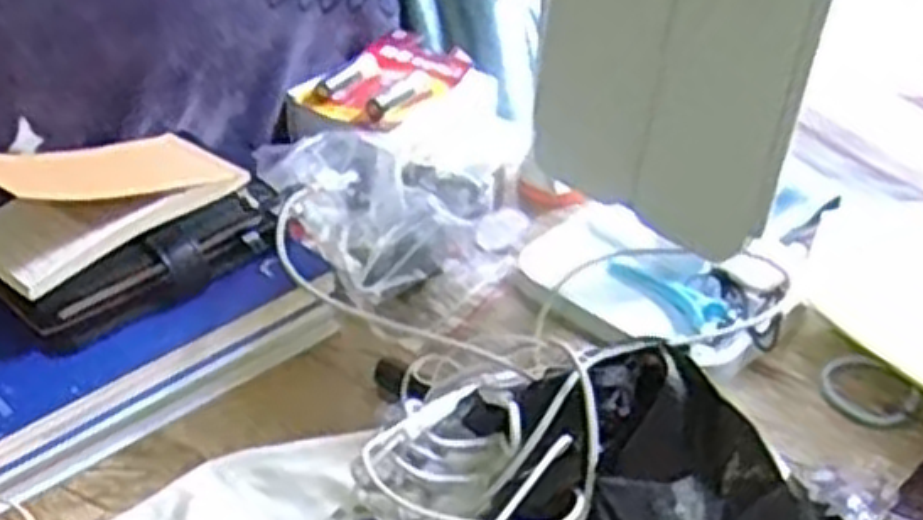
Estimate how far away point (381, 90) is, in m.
0.764
